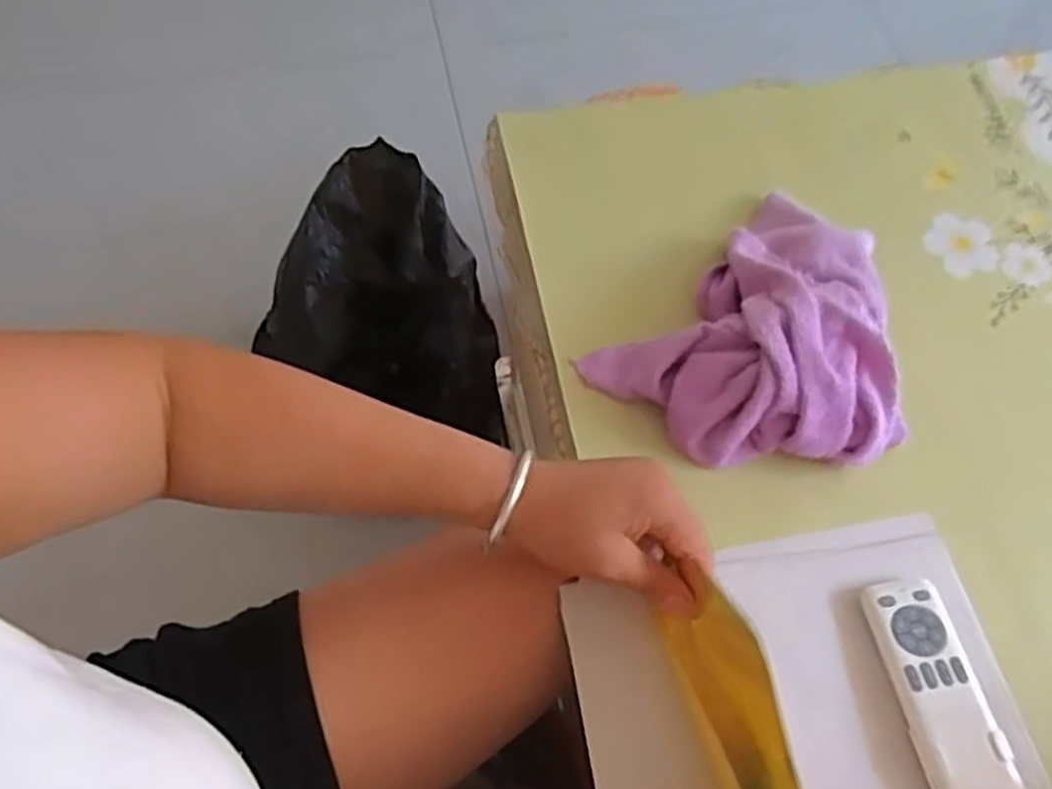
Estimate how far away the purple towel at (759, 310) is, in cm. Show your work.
Opposite edges: (574, 364), (897, 364)
True size: about 21.0 cm
Size in the image = 897 - 574 = 323 px
Focal length: about 780 px
Distance = focal length * true size / size in the image = 780 * 21.0 / 323 = 50.7 cm
